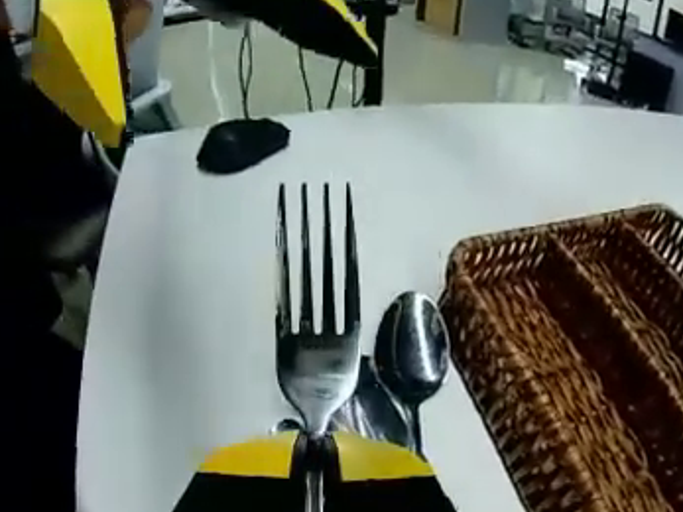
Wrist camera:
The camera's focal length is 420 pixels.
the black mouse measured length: 8.6cm
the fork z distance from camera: 12.9cm
